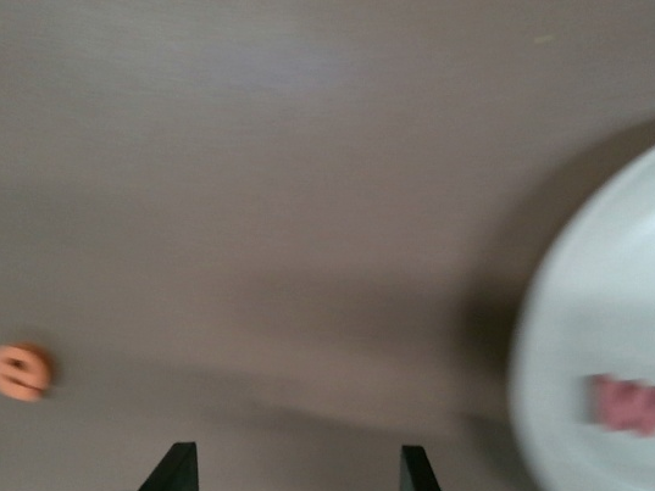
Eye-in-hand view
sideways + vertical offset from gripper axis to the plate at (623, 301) 0.135 m right, 0.052 m up
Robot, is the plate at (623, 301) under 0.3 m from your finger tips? yes
